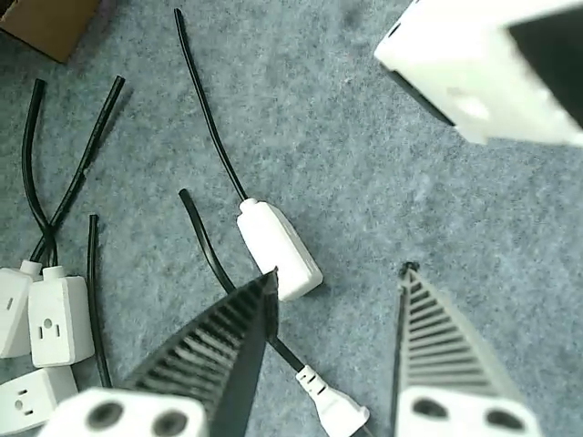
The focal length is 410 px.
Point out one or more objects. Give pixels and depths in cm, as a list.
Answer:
- white socket (278,250): 19.9 cm

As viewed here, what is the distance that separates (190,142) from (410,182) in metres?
0.129

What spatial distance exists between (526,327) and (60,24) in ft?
1.026

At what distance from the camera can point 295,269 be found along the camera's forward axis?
0.196 metres

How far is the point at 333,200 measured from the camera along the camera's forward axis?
0.733ft

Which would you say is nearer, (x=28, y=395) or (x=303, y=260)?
(x=303, y=260)

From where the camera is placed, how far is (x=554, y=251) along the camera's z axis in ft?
0.643

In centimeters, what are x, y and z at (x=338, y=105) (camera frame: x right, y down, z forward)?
(2.6, -6.2, 22.6)

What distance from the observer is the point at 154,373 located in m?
0.086

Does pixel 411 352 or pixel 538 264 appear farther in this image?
pixel 538 264

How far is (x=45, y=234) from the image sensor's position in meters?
0.257

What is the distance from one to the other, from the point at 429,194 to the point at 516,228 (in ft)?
0.143

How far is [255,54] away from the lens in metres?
0.241

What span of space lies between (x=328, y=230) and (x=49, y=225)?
0.582 feet

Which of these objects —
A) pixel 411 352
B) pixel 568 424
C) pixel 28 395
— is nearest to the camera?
pixel 411 352

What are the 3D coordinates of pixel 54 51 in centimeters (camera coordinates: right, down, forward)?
(-15.0, -10.6, 26.2)

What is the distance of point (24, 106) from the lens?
0.280 m

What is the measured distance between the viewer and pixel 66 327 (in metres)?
0.234
